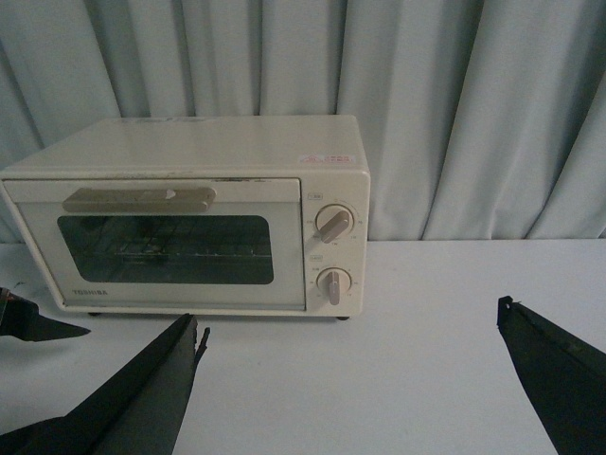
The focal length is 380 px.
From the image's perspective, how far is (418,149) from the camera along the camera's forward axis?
1.643ft

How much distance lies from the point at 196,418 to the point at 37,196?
254mm

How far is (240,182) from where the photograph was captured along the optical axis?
0.334m

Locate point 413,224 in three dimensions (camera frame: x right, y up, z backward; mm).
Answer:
(165, 12, -567)

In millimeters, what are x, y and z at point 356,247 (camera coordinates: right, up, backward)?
(50, -15, -353)

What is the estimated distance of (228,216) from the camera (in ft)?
1.147

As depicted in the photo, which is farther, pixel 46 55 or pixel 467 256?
pixel 467 256

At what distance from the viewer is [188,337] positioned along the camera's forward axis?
3.69 inches

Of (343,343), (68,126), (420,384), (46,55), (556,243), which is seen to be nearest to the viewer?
(420,384)

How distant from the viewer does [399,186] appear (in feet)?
1.741

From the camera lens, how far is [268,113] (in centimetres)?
49.3

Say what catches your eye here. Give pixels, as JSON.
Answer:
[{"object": "whole oven", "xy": [190, 228]}]

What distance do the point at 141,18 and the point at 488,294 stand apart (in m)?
0.534

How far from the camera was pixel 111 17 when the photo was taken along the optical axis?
0.446 m

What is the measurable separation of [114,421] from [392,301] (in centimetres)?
42.9

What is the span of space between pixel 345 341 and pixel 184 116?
1.162 ft

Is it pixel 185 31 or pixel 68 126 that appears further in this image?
pixel 68 126

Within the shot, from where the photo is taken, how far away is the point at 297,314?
0.400 meters
